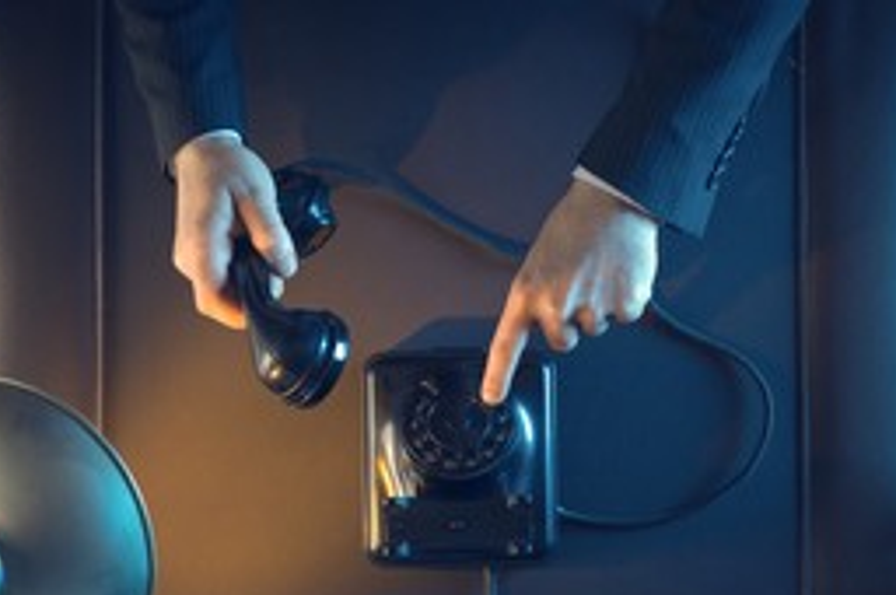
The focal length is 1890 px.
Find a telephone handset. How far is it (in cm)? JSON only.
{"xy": [292, 330], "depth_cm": 147.1}
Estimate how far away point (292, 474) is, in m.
1.647
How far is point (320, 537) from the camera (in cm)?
164.2
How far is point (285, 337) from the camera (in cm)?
147.0
